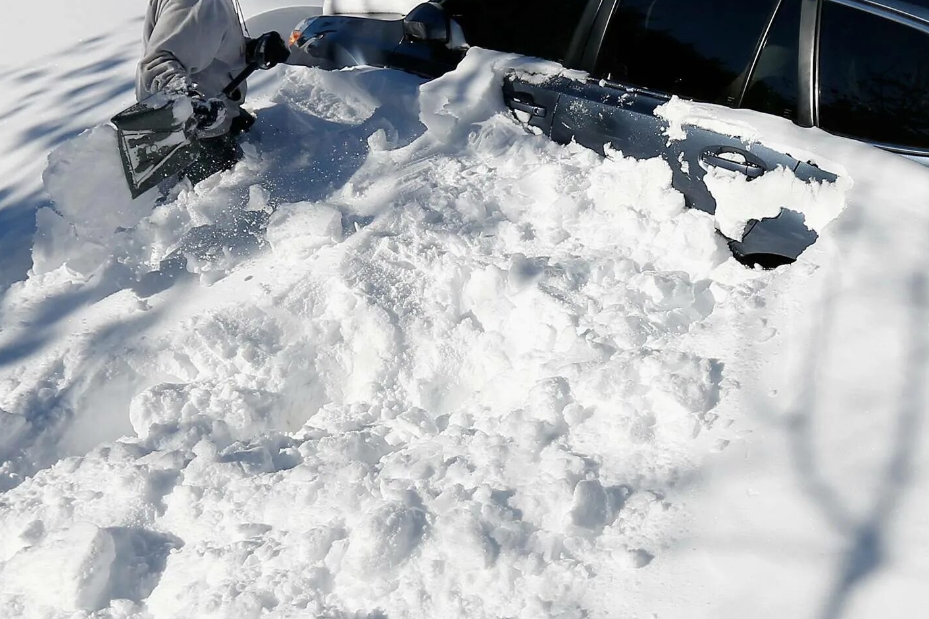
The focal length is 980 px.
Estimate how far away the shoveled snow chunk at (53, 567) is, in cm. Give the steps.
Endpoints: (4, 568), (113, 567)
Physical span ≈ 30.8 cm
Span in pixels = √((113 − 4)² + (568 − 567)²) = 109 px
Distance = focal length × physical span ÷ span in pixels = 980 × 30.8 ÷ 109 = 276.9 cm
